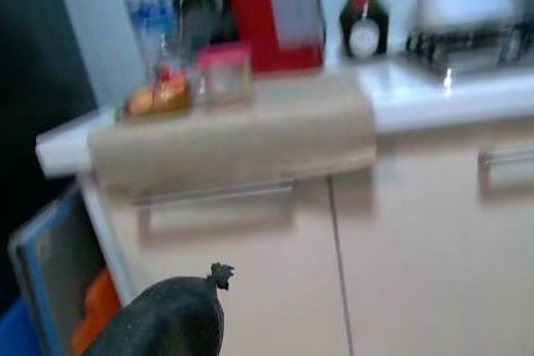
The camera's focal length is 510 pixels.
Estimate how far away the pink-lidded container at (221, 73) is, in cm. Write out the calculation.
True size ≈ 5.9 cm
Opposite edges: (201, 76), (250, 71)
Apparent size = √((250 - 201)² + (76 - 71)²) = 49 px
Distance = focal length · true size / apparent size = 510 · 5.9 / 49 = 61.4 cm
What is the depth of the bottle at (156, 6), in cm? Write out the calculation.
True size ≈ 6.5 cm
Opposite edges: (128, 14), (174, 2)
Apparent size = √((174 - 128)² + (14 - 2)²) = 48 px
Distance = focal length · true size / apparent size = 510 · 6.5 / 48 = 69.1 cm
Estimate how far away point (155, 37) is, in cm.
70.0
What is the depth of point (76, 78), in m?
0.924
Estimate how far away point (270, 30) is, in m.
0.865
